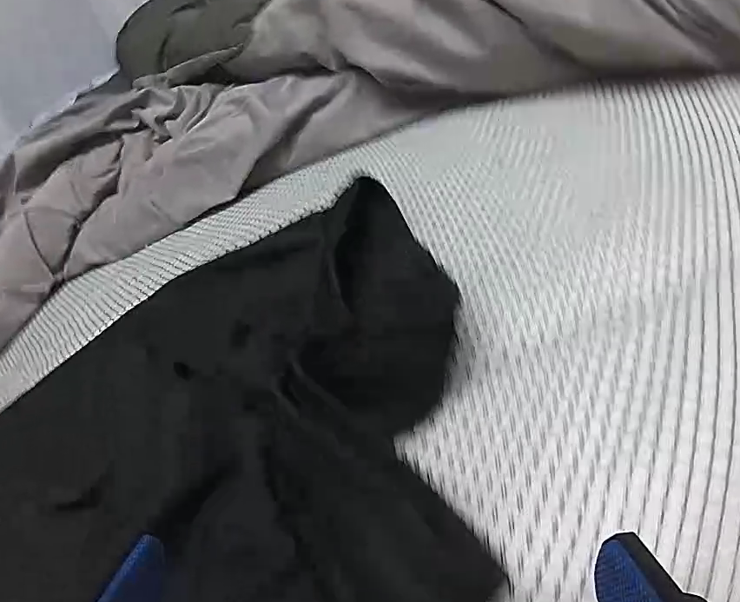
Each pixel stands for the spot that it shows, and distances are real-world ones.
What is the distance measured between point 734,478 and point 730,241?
151 mm

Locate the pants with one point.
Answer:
[225, 445]

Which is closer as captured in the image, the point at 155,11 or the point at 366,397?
the point at 366,397

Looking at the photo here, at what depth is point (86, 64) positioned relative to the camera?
158.2 centimetres

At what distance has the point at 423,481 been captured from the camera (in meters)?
0.208

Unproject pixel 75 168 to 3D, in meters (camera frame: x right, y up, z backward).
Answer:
(-0.441, 0.217, -0.701)

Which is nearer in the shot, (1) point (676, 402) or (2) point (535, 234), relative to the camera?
(1) point (676, 402)

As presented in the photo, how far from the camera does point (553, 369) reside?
0.770 ft

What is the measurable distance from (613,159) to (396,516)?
0.299 metres

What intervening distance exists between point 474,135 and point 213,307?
0.288 metres

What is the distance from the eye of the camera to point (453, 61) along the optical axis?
477 millimetres

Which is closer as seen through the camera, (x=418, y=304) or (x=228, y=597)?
(x=228, y=597)

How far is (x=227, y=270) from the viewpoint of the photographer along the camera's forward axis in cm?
36.7

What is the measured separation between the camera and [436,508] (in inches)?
7.67

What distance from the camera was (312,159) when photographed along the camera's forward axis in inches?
23.15

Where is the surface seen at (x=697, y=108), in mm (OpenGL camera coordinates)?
(269, 172, -362)

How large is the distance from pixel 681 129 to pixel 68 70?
193.6 cm

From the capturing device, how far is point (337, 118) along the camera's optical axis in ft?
1.863
